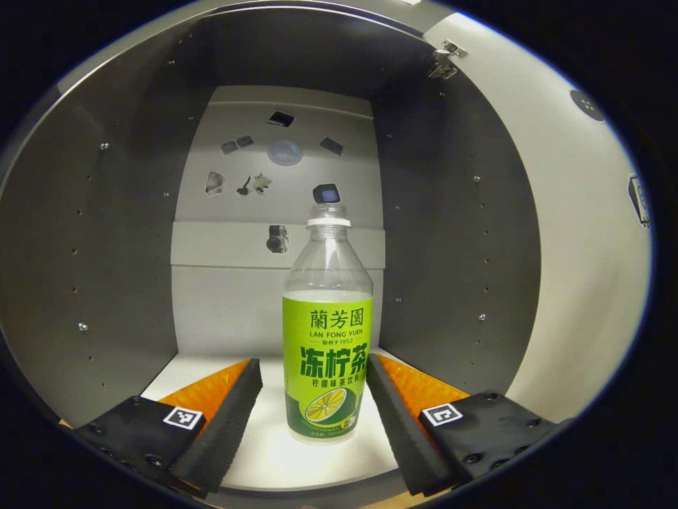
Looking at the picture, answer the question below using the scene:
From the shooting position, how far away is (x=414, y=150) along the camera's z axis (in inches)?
12.42

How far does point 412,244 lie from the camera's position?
336 mm

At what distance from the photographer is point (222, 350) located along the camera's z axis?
30.3cm

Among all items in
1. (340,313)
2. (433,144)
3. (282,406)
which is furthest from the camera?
(433,144)

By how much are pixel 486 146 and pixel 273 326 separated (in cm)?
41.4

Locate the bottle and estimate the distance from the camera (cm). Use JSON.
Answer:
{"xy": [327, 353], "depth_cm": 11.4}

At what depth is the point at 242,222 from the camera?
0.327m

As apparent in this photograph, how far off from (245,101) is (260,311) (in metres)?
0.465

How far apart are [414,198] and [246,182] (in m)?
0.270

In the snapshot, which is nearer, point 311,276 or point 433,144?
point 311,276

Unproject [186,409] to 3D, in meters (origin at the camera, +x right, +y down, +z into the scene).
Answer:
(-0.065, 0.080, 0.059)

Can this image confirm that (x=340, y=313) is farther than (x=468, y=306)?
No

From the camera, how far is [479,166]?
20.6 cm

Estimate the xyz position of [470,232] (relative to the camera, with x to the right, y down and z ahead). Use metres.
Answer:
(0.155, -0.029, 0.232)

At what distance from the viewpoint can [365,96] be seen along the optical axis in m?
0.412

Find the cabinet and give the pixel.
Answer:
[87,268]

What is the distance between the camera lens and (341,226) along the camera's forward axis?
14.5 centimetres

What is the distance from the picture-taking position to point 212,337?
0.299m

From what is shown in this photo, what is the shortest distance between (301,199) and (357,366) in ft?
1.019
